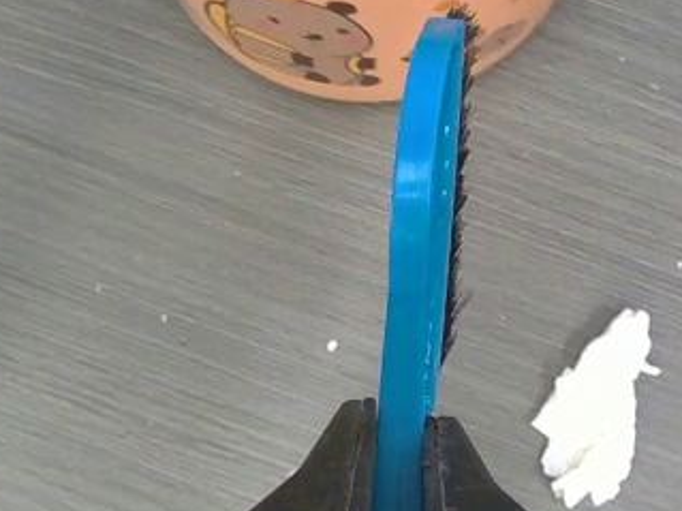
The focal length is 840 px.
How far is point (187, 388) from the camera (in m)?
0.391
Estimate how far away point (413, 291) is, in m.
0.135
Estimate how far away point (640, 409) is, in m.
0.396
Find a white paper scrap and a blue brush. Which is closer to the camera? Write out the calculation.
White paper scrap: pixel (586, 422), depth ≈ 38.4 cm
Blue brush: pixel (435, 129), depth ≈ 14.7 cm
Depths: 14.7 < 38.4
Answer: blue brush
